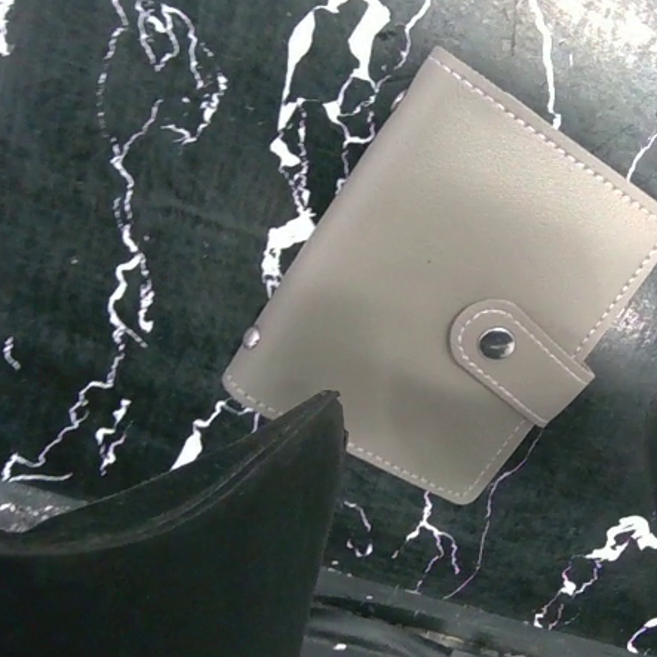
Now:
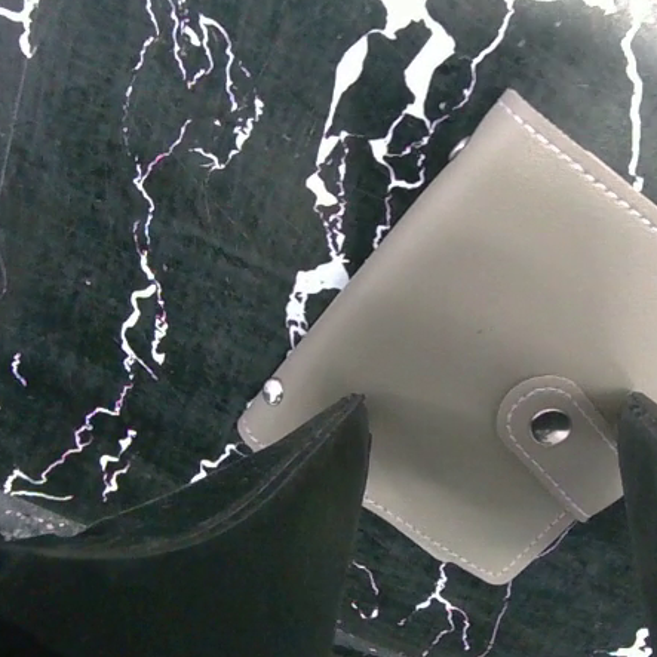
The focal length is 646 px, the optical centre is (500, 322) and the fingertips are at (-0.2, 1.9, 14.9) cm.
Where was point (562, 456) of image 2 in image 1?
[511, 368]
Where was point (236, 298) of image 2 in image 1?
[215, 261]
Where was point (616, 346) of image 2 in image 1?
[548, 266]
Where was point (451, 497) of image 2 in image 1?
[419, 424]
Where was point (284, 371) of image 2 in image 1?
[261, 321]
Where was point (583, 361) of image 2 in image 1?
[520, 281]
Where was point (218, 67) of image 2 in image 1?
[183, 50]
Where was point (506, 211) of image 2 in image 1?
[448, 147]
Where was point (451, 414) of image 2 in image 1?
[409, 342]
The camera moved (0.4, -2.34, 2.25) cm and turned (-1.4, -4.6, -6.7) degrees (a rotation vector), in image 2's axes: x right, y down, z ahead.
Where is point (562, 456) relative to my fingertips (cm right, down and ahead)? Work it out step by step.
In image 1: (511, 368)
Lens distortion: small
With the camera's turn undone = (511, 368) rotated by (1.4, 4.6, 6.7) degrees = (558, 356)
Parallax in y = 356 - 456 = -100 px
Pixels from centre = 356 - 322 = 34 px
Depth = (focal length × move down - pixels from centre × move ahead) / parallax = (646 × (-2.34) - 34 × 2.25) / (-100) = (-1511.64 - 76.5) / (-100) = -1588.14 / (-100) = 15.9 cm
Right of the camera = (x - centre x) × depth / focal length = (562 - 500) × 15.9 / 646 = 1.5 cm
Down from the camera = (y - centre y) × depth / focal length = (456 - 322) × 15.9 / 646 = 3.3 cm
From the fingertips = (right, down, depth) - fingertips = (1.5, 3.3, 15.9) - (-0.2, 1.9, 14.9) = (1.7, 1.4, 1.0) cm
Is that point where the fingertips would close? maybe
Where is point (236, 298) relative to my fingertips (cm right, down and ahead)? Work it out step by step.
In image 1: (215, 261)
Lens distortion: small
With the camera's turn undone = (215, 261) rotated by (1.4, 4.6, 6.7) degrees = (284, 218)
Parallax in y = 218 - 298 = -80 px
Pixels from centre = 218 - 322 = -104 px
Depth = (focal length × move down - pixels from centre × move ahead) / parallax = (646 × (-2.34) - (-104) × 2.25) / (-80) = (-1511.64 - (-234)) / (-80) = -1277.64 / (-80) = 16.0 cm
Right of the camera = (x - centre x) × depth / focal length = (236 - 500) × 16.0 / 646 = -6.5 cm
Down from the camera = (y - centre y) × depth / focal length = (298 - 322) × 16.0 / 646 = -0.6 cm
From the fingertips = (right, down, depth) - fingertips = (-6.5, -0.6, 16.0) - (-0.2, 1.9, 14.9) = (-6.3, -2.5, 1.1) cm
Is that point where the fingertips would close? no
